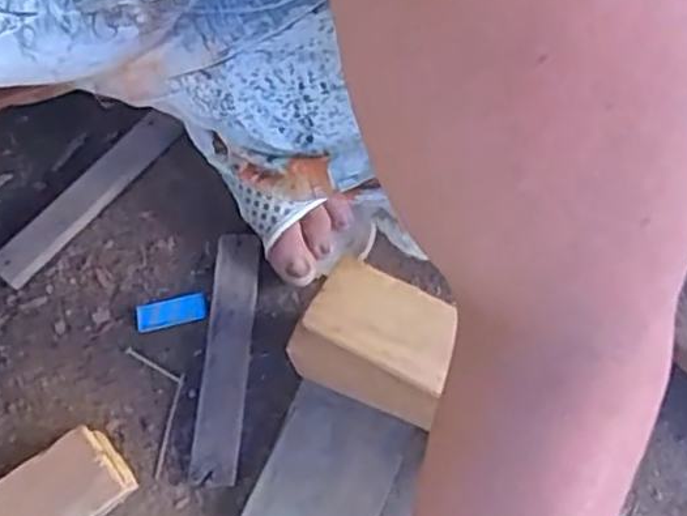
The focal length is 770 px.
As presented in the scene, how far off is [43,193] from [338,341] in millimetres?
282

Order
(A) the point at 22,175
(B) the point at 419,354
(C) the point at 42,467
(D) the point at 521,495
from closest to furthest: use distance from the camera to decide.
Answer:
1. (D) the point at 521,495
2. (B) the point at 419,354
3. (C) the point at 42,467
4. (A) the point at 22,175

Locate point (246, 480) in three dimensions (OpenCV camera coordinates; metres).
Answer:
(-0.063, 0.145, 0.519)

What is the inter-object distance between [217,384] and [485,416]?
32.8 cm

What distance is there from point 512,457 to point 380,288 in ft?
0.743

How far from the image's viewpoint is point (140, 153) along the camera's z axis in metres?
0.602

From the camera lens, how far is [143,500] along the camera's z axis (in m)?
0.522

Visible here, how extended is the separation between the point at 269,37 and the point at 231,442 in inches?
13.02

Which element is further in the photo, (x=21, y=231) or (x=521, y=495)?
(x=21, y=231)

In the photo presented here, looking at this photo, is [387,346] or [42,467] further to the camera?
[42,467]

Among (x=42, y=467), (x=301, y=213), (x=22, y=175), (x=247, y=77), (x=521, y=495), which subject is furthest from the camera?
(x=22, y=175)

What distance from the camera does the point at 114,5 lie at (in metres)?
0.211

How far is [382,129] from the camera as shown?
19.9 cm

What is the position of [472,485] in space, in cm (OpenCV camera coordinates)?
(4.1, 7.2, 24.7)

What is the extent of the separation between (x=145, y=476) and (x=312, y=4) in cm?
38.0

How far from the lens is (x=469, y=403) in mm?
241

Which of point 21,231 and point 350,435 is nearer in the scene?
point 350,435

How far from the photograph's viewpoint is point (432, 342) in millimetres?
436

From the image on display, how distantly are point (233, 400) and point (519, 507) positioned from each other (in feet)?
1.057

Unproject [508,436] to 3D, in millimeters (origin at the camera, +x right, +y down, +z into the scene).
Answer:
(49, 52, 227)

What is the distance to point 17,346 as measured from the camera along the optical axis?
0.561 metres

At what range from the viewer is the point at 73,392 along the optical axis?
21.60 inches

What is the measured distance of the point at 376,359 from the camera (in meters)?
0.436
